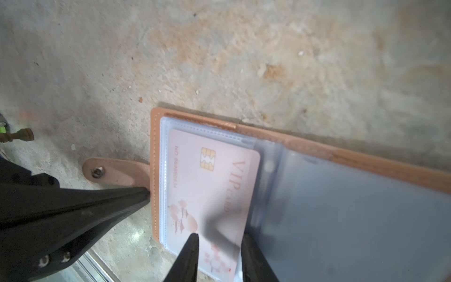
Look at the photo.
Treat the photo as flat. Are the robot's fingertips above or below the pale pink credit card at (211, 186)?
Below.

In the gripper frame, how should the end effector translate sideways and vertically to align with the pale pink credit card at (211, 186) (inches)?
Left by 0.2 inches, then up by 1.0 inches.

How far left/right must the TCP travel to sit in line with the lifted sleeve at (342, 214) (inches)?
Right by 2.2 inches.

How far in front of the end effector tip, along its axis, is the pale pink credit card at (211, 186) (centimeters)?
1.5 centimeters.

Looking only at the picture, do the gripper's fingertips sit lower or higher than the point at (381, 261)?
Higher.

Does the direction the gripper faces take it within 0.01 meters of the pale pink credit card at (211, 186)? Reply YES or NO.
NO.

